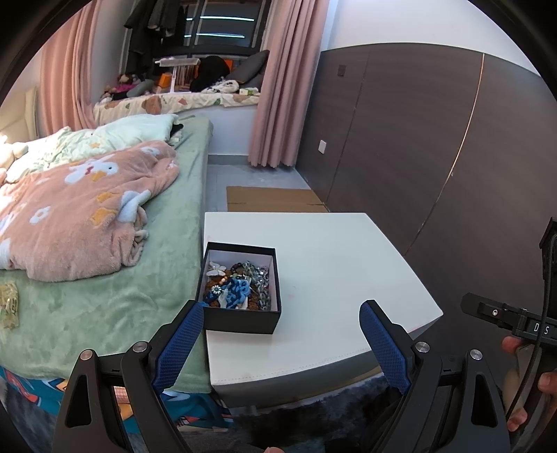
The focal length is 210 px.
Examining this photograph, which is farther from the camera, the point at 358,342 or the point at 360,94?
the point at 360,94

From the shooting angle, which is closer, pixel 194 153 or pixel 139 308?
pixel 139 308

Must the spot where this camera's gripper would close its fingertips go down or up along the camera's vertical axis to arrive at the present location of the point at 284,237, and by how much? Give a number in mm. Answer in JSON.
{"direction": "up", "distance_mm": 44}

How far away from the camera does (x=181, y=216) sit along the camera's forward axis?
0.442 m

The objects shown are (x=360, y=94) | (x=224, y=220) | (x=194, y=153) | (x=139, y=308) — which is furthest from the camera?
(x=360, y=94)

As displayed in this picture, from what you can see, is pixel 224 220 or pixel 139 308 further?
pixel 224 220

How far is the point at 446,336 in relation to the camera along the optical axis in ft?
1.886

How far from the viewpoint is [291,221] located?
19.48 inches

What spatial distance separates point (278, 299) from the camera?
0.850 ft

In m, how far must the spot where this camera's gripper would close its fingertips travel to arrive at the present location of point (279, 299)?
0.132

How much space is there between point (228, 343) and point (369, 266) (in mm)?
314

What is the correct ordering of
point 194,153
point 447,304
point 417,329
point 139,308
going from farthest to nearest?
point 194,153 > point 447,304 > point 417,329 > point 139,308

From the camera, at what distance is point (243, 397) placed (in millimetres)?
308

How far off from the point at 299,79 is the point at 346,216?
4.739ft

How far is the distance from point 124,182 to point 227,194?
3.329ft

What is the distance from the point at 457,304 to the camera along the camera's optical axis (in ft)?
1.823

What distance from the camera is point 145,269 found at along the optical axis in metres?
0.311

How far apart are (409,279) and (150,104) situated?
1956mm

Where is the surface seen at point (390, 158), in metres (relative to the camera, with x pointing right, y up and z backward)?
(0.520, 0.397, -0.863)

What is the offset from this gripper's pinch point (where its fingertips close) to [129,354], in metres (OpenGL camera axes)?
(-0.058, -0.009, 0.071)

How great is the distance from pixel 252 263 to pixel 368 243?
291mm

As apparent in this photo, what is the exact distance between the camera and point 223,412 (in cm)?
28.4

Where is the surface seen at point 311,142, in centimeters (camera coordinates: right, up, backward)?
(25.5, 81.6, -161.8)

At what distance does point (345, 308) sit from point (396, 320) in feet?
0.335

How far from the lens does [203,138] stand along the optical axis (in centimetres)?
96.9

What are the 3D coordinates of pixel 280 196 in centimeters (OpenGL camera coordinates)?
(0.0, 32.2, -150.1)

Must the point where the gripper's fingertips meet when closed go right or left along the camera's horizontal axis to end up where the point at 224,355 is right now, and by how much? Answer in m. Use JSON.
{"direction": "left", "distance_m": 0.070}
